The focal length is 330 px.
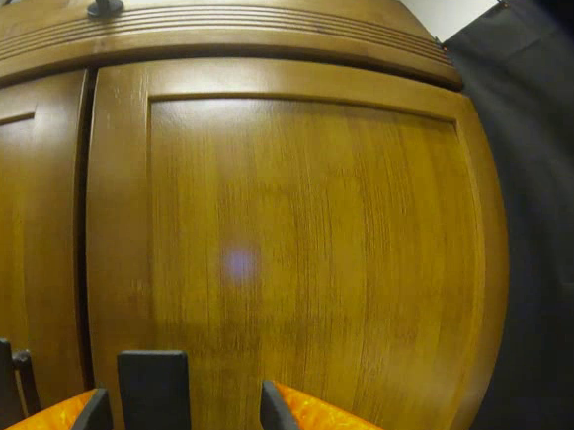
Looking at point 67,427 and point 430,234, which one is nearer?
point 67,427

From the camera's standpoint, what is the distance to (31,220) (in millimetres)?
120

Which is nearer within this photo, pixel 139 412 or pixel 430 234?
pixel 139 412

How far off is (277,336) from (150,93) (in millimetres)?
162

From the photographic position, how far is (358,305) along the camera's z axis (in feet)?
0.53

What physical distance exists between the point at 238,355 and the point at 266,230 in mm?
73

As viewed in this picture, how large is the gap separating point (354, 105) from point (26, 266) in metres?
0.21

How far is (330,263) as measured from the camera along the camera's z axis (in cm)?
16.2

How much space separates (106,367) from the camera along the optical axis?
0.396ft

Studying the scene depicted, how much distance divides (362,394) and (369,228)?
0.11 metres

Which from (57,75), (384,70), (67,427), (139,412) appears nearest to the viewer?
(67,427)

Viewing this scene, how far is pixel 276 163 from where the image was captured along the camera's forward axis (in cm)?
16.3

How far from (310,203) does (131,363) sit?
120 mm

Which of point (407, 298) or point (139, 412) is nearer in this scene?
point (139, 412)

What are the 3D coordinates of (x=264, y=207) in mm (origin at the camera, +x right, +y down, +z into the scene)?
(-11, -4, 157)

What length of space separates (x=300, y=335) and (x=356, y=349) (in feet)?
0.12

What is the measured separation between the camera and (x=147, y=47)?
0.15 m

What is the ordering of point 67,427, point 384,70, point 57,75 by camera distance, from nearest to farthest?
1. point 67,427
2. point 57,75
3. point 384,70

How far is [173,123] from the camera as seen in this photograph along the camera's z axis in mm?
152

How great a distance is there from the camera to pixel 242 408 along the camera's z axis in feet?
0.45

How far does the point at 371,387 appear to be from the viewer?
15.8 centimetres

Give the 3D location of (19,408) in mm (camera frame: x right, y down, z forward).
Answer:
(-108, 95, 73)

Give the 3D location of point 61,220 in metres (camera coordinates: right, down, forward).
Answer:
(-0.108, 0.000, 0.125)
